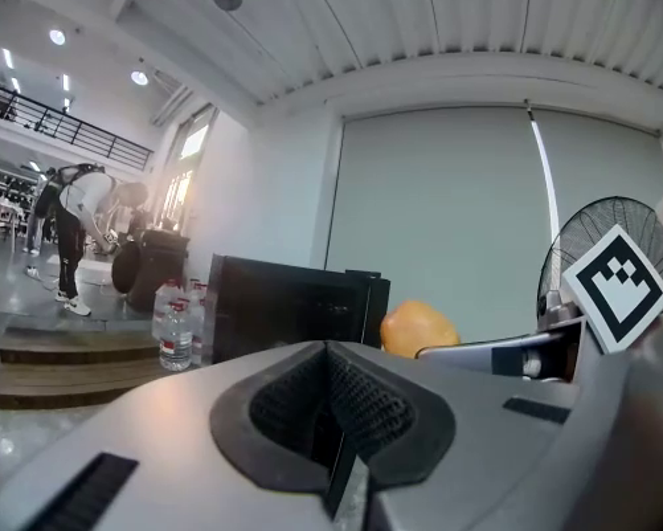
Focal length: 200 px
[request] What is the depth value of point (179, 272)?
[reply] about 2.02 m
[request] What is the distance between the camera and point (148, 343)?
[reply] about 1.36 m
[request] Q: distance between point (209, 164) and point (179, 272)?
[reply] about 1.81 m
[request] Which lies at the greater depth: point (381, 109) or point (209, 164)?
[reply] point (209, 164)
